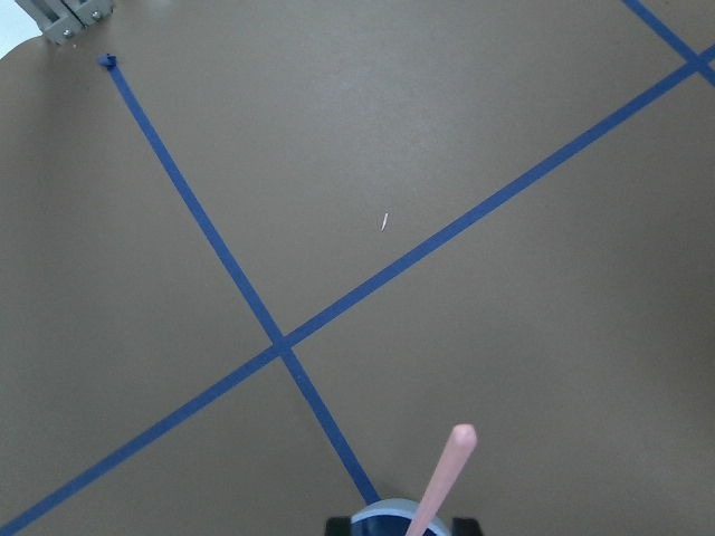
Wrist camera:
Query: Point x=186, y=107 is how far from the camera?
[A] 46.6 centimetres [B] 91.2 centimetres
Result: [A] 46.6 centimetres
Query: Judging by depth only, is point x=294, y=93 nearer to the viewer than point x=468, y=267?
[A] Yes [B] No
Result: [B] No
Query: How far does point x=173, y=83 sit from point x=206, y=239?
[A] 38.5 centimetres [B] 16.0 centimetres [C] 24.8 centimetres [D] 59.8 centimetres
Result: [B] 16.0 centimetres
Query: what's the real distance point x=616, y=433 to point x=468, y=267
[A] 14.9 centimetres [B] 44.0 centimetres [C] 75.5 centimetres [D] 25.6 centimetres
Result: [A] 14.9 centimetres
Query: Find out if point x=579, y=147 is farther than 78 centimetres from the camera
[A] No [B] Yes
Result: [A] No
